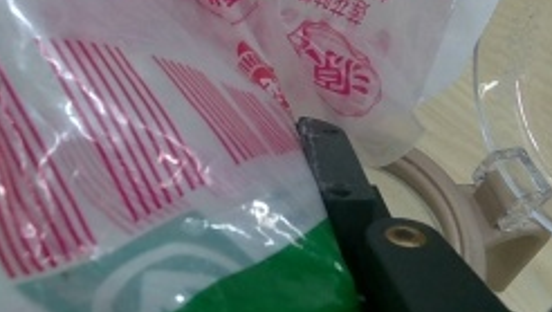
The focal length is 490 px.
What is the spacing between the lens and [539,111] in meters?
0.285

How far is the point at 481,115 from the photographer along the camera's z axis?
275 mm

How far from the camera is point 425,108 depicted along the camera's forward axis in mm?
286

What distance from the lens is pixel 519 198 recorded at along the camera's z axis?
14.3cm

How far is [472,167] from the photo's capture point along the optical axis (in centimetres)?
26.4

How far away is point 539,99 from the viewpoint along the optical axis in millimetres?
290

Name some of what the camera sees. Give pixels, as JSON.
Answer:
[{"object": "bag", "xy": [115, 138]}]

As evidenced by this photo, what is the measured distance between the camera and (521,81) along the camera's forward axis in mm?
297
